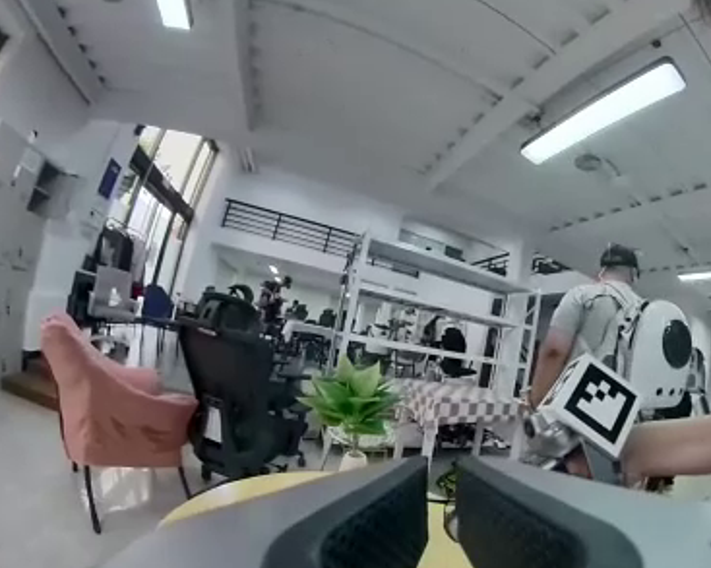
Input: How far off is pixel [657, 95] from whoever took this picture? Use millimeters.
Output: 878 mm, roughly.
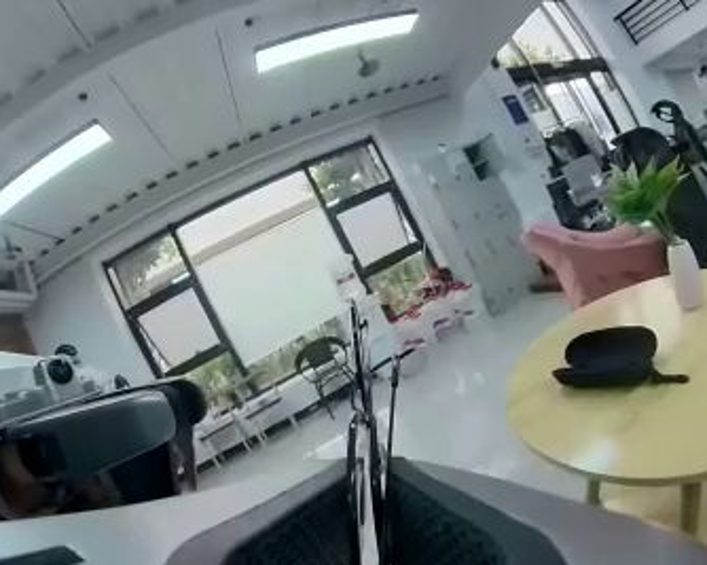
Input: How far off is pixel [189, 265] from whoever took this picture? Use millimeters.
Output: 3463 mm, roughly.
